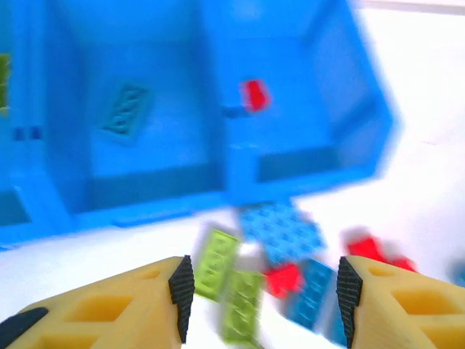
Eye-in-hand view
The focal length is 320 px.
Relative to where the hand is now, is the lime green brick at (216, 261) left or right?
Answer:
Left.
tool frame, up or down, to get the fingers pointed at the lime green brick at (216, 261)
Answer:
Down.
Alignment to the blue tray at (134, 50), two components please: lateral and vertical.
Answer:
Left: 15.4 cm and up: 1.6 cm.
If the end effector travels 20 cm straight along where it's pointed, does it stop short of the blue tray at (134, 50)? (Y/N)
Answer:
Y.
